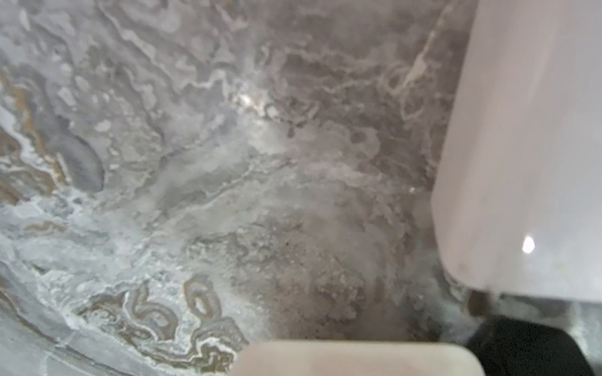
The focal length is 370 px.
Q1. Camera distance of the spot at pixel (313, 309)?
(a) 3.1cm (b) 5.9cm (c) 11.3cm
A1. (c) 11.3cm

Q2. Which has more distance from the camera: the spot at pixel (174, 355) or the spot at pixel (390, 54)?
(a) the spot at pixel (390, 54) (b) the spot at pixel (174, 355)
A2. (b) the spot at pixel (174, 355)

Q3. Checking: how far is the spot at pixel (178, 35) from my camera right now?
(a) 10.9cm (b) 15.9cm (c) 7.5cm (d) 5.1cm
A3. (c) 7.5cm

